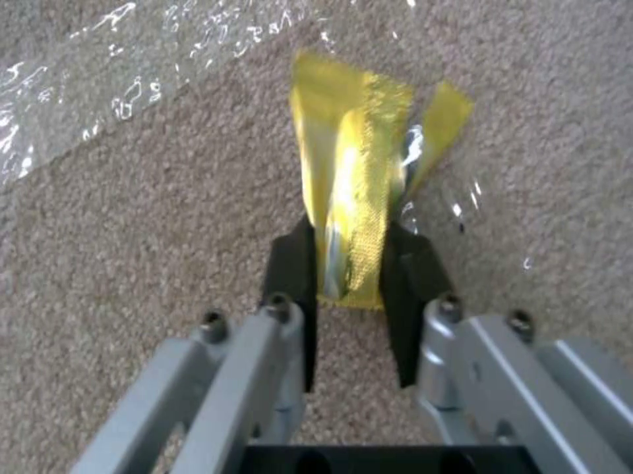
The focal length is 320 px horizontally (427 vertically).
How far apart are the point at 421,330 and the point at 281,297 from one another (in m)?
0.040

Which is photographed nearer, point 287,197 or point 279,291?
point 279,291

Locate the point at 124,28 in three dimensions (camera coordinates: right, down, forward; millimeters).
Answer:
(-95, -77, 156)

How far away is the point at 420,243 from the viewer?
0.107 m

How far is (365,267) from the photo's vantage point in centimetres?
11.9

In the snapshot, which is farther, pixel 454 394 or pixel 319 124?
pixel 319 124

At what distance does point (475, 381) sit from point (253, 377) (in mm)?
51

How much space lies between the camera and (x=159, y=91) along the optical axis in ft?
0.504

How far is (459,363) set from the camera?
0.263 feet

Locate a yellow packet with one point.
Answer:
(356, 197)

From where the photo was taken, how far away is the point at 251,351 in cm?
7.0

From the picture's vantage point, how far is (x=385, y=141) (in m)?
0.116

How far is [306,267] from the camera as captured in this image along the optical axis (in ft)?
0.325

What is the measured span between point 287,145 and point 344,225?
0.048 meters

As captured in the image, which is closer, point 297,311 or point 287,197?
point 297,311

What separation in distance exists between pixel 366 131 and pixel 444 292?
0.052m

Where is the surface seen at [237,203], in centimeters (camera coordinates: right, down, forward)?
(-3.7, -1.2, 14.8)

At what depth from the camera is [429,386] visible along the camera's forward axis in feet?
0.290
